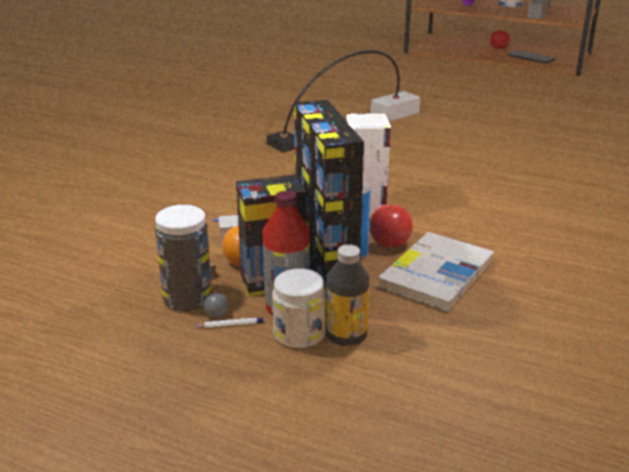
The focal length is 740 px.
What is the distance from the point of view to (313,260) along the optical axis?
3.844 ft

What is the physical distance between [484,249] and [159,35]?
1.77 metres

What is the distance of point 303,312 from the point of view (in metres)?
1.04

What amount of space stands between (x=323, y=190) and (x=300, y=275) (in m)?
0.13

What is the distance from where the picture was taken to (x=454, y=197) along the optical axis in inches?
59.40

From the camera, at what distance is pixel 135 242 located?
1346 millimetres

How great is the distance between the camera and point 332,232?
108.1cm

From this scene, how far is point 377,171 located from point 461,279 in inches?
10.78

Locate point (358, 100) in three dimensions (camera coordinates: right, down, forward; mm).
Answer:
(123, -376, 2041)

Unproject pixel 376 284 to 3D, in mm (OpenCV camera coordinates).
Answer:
(103, 79, 1226)

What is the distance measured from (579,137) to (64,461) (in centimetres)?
141.0

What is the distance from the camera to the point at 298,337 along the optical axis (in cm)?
106.1

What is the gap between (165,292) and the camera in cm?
115.1

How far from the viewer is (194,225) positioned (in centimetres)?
109.4

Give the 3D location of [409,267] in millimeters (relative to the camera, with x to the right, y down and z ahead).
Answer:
(160, 53, 1235)

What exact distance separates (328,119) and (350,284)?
0.25m

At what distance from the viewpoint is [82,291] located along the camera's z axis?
1.21 metres
